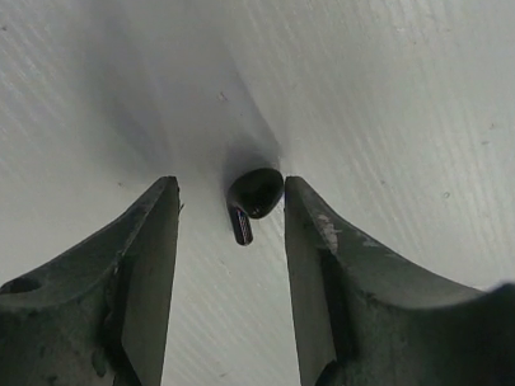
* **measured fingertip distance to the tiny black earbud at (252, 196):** 0.8 cm
